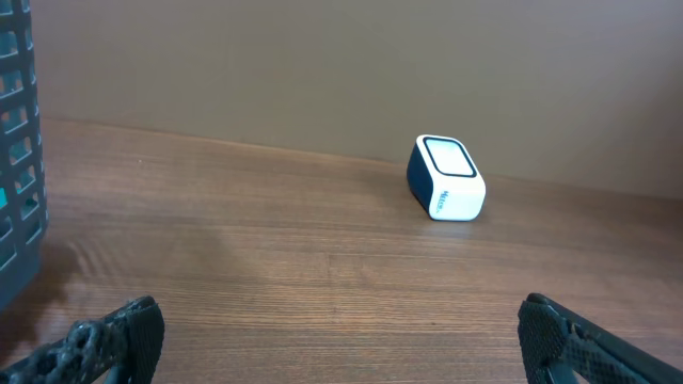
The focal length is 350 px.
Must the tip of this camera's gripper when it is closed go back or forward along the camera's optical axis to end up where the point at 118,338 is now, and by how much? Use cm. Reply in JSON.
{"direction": "back", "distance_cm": 2.0}

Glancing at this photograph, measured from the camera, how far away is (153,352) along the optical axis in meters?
0.089

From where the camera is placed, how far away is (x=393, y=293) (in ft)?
1.187

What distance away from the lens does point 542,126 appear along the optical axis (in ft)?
2.215

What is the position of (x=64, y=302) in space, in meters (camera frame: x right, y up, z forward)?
(-0.226, -0.089, 0.279)

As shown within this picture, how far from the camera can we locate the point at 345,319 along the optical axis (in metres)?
0.320

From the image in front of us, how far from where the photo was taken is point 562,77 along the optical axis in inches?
24.69

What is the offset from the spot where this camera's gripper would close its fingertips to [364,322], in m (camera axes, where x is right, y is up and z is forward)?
(0.021, -0.087, 0.227)

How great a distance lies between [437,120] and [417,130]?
1.56 inches

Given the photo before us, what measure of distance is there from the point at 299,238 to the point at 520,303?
0.860 ft

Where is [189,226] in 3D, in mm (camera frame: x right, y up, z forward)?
(-173, -38, 391)

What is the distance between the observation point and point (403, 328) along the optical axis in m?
0.325

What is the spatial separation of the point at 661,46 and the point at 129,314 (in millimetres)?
875

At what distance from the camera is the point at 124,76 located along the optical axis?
1.765ft

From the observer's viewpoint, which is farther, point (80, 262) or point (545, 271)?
point (545, 271)

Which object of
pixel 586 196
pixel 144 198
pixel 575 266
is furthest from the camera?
pixel 586 196

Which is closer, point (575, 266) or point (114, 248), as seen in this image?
point (114, 248)

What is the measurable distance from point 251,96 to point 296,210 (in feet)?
0.775

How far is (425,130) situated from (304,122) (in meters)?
0.225

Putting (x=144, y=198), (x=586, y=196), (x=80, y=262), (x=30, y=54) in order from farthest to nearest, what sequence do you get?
1. (x=586, y=196)
2. (x=144, y=198)
3. (x=80, y=262)
4. (x=30, y=54)

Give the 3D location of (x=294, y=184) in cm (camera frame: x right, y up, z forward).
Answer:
(-7.3, 1.4, 52.2)

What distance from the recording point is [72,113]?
1.828 ft

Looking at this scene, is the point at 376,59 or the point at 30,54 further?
the point at 376,59

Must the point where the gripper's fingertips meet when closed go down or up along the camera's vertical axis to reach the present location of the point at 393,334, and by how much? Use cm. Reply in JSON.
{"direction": "down", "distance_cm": 9.6}

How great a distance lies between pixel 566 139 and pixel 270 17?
0.610 metres

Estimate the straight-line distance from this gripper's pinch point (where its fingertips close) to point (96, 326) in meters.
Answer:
0.056

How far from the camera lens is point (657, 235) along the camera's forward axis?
62.1 centimetres
